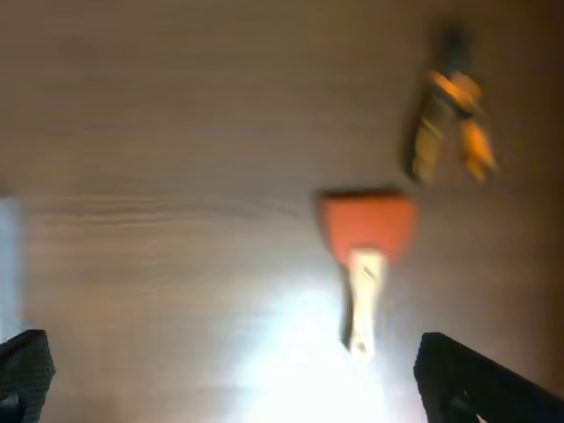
- how far left or right do the fingers have to go to be in line with the orange scraper seen at (367, 219)
In inches, please. Format: JSON Positive means left.
- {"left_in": -5.5}
- How much approach distance remains between the fingertips and the orange scraper seen at (367, 219) (inches)? Format: JSON
- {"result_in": 11.1}
- How far does the arm still need to advance before the fingertips are even with the beige handle seen at (367, 257) (inches)? Format: JSON
- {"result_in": 10.8}
- lateral offset of the beige handle seen at (367, 257) from the gripper fingers (inches)? Format: JSON Positive means left.
- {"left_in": -5.6}
